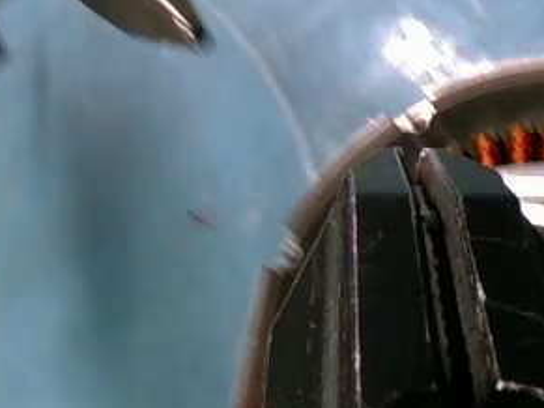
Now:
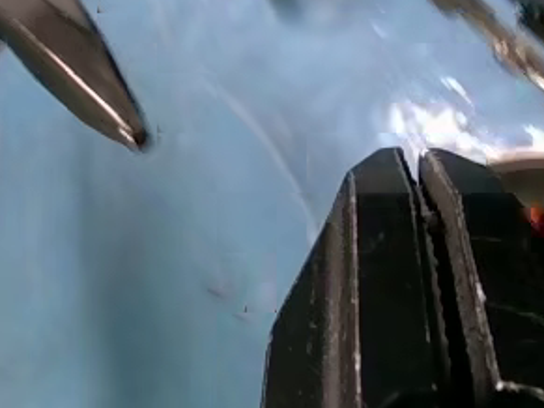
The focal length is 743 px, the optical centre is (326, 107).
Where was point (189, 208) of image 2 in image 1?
[170, 123]
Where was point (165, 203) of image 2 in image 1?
[144, 117]
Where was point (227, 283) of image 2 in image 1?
[209, 203]
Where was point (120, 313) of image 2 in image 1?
[94, 233]
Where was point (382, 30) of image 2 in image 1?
out of view
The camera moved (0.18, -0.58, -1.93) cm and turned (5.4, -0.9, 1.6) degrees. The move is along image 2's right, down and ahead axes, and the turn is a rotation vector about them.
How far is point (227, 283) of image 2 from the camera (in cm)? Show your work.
Match in image 1: (209, 203)
Lens distortion: small
Corrected for the turn = (209, 203) rotated by (-5.4, 0.9, -1.6) degrees = (223, 278)
Disparity in y = 278 - 283 = -5 px, too small to triangulate
Depth by eye ≈ 21.7 cm
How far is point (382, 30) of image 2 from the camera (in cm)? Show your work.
Match in image 1: out of view, so can't triangulate
Depth by eye ≈ 24.7 cm
